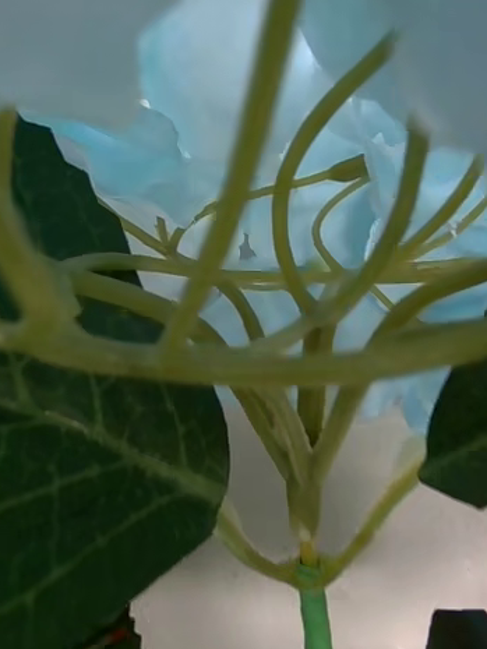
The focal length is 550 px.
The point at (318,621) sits 4.8in from the camera.
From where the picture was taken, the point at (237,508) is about 4.9in away.
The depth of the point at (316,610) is 4.8in.
